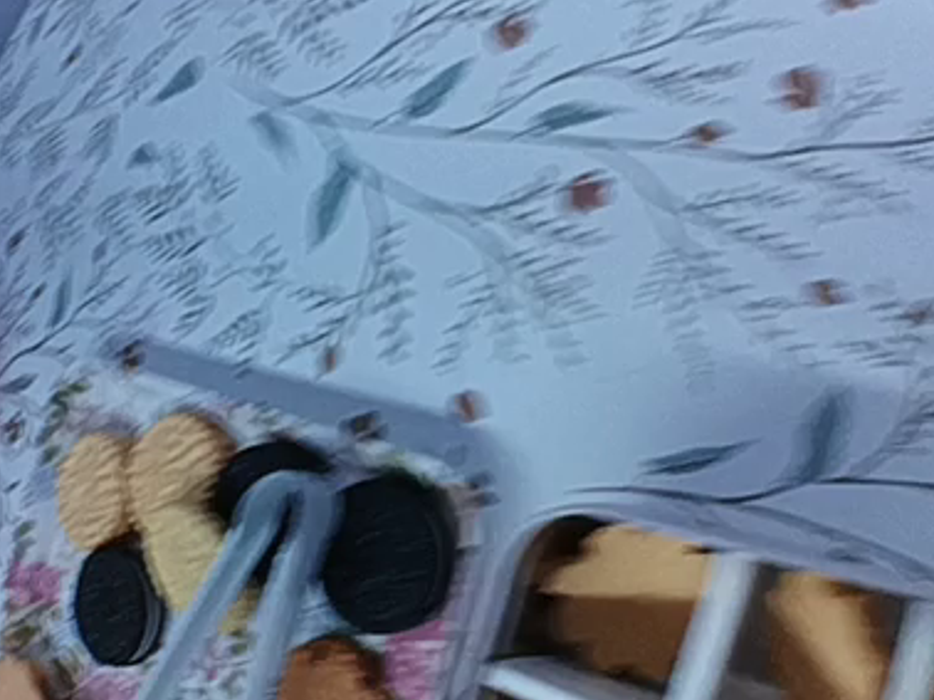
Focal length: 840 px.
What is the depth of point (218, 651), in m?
0.274
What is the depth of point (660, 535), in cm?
19.3
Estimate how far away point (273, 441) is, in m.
0.272
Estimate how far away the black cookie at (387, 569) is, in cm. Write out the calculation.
True span: about 4.7 cm
Edges: (371, 631), (413, 478)
Span in pixels = sqrt((413 - 371)^2 + (631 - 478)^2) = 159 px
Depth = focal length * true span / span in pixels = 840 * 4.7 / 159 = 24.8 cm
